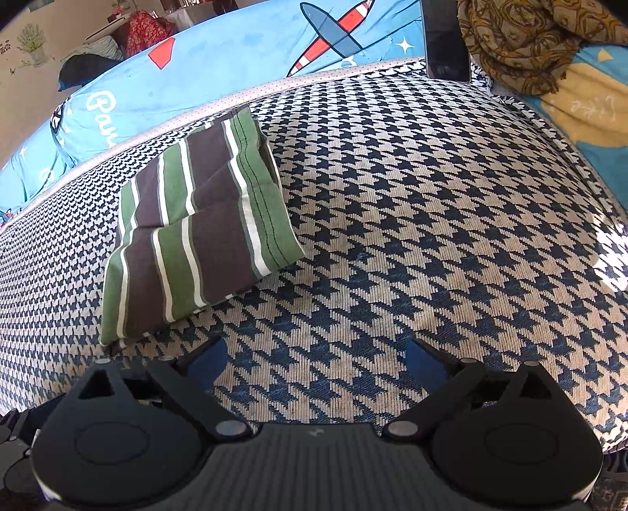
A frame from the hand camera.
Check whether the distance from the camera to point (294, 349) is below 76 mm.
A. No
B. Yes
A.

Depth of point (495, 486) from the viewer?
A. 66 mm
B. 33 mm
B.

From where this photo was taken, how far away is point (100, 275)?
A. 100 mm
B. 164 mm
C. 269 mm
C.

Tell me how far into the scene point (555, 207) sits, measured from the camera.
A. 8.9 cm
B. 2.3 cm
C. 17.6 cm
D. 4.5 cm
C.

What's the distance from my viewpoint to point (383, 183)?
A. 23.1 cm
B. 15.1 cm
A.

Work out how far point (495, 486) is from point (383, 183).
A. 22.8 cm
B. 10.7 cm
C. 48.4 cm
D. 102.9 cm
A.

